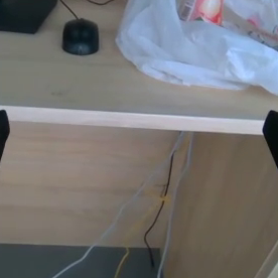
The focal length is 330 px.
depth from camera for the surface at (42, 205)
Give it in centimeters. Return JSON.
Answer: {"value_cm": 114.6}
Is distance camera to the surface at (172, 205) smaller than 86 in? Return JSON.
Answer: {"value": true}
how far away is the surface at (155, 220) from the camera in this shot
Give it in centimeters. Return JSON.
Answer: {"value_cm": 121.0}
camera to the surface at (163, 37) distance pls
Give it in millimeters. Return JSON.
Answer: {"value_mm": 426}
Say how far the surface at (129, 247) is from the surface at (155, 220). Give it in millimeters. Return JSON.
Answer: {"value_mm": 186}
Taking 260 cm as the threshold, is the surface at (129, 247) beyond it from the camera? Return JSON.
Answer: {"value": false}
